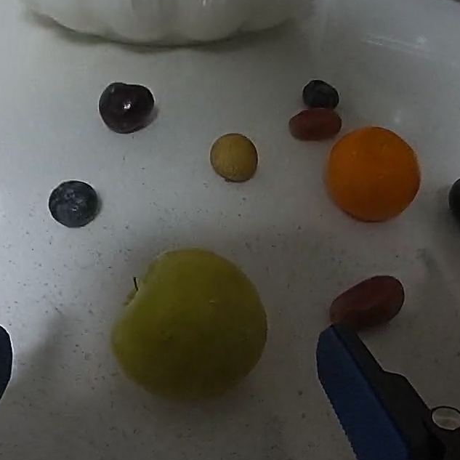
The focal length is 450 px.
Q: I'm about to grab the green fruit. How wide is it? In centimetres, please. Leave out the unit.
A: 4.2
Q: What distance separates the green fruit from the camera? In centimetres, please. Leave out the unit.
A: 11.7
